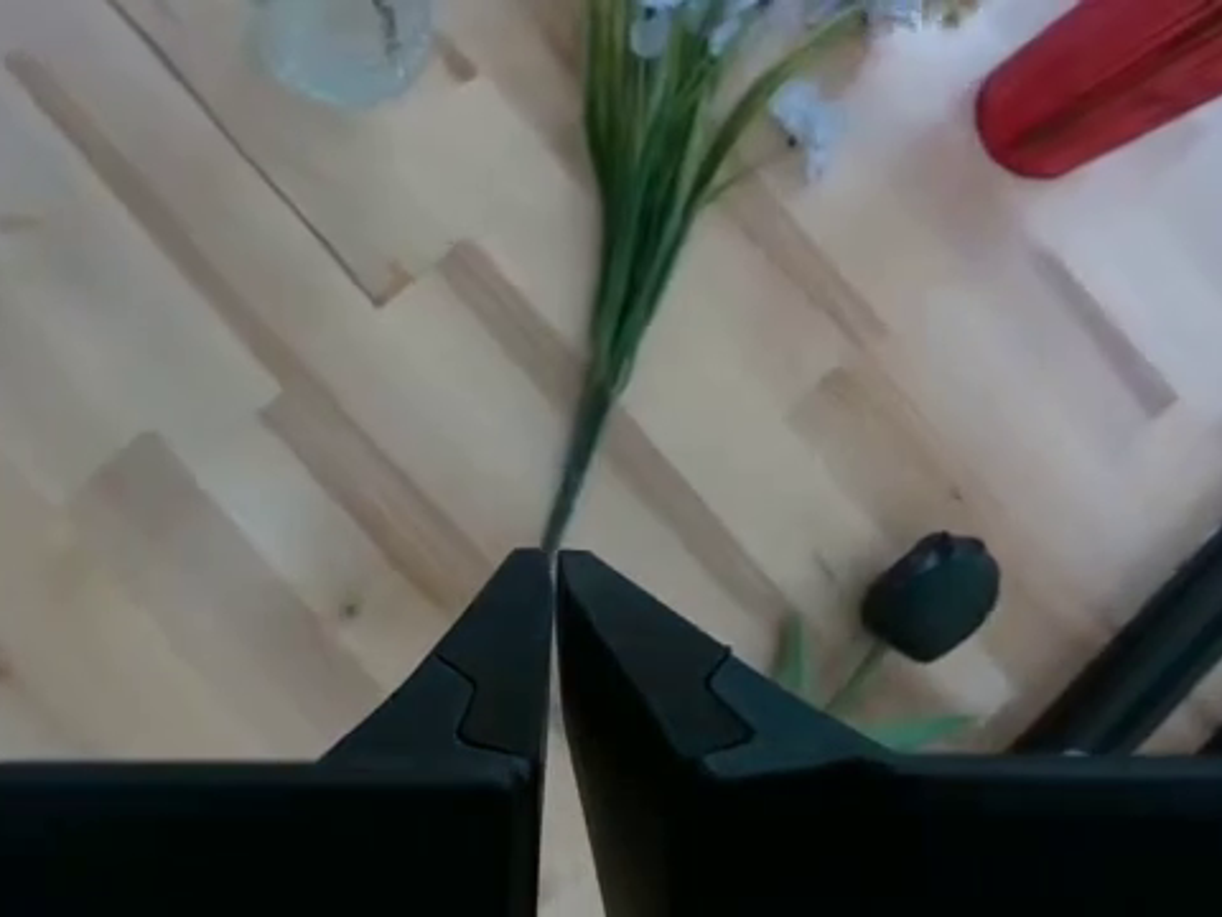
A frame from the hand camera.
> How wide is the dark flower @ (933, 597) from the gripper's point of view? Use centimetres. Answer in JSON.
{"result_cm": 4.5}
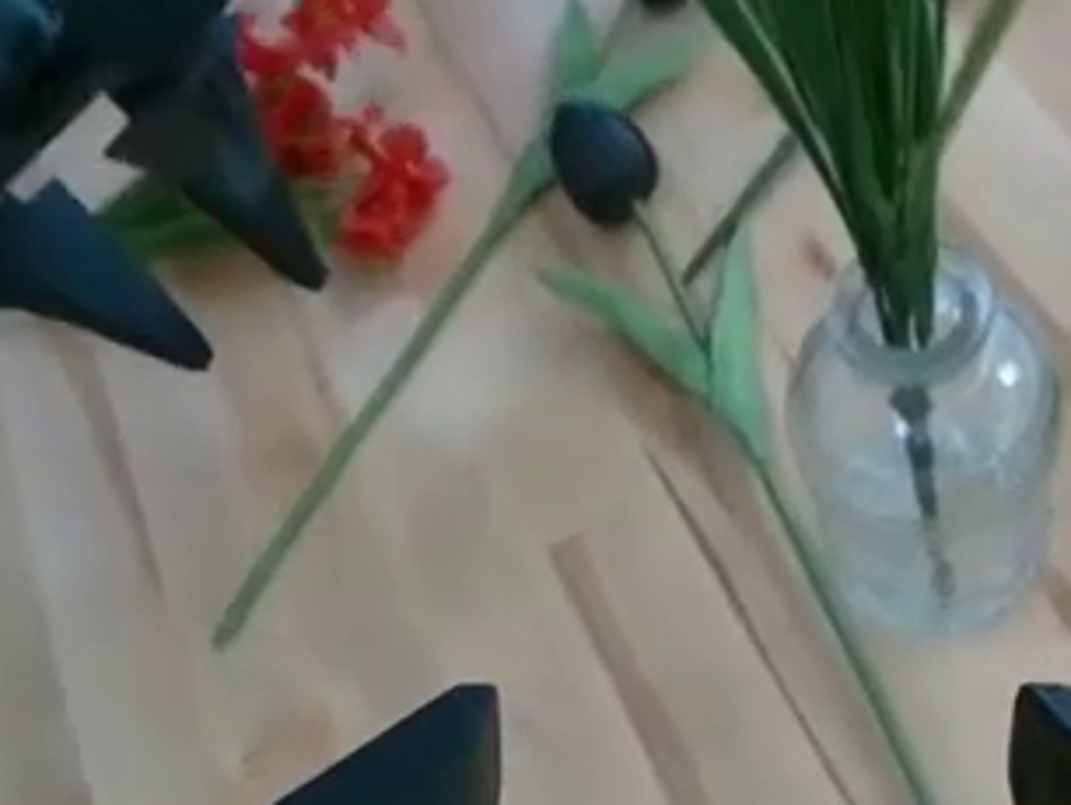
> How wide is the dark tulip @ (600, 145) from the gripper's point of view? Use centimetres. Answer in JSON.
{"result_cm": 3.3}
